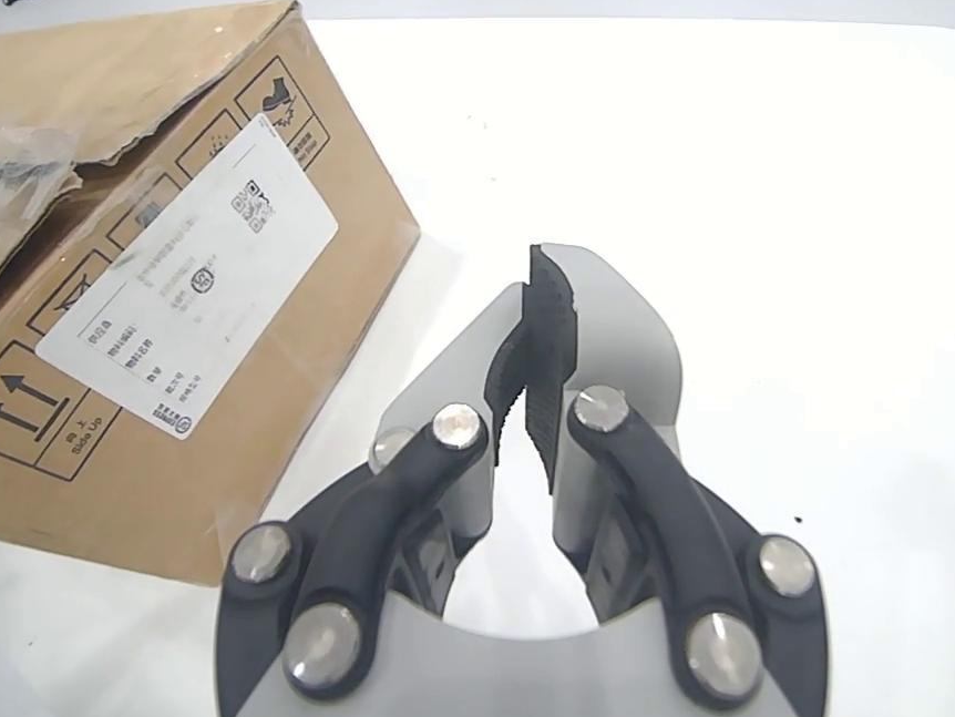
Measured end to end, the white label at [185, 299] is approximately 12.7 cm.
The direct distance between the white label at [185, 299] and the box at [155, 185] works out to 4.8 cm.
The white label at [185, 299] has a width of 7.0 cm.
